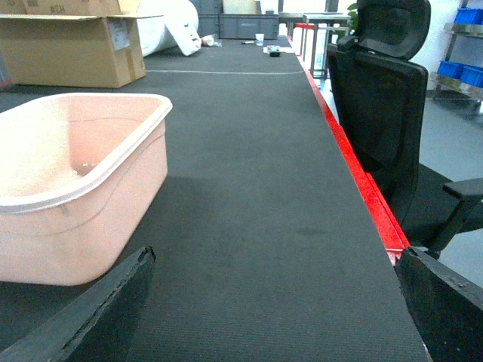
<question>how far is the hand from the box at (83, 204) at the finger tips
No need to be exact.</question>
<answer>about 25 centimeters</answer>
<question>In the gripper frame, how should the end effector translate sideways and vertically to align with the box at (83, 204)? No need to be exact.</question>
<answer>17 centimeters to the left and 9 centimeters down</answer>
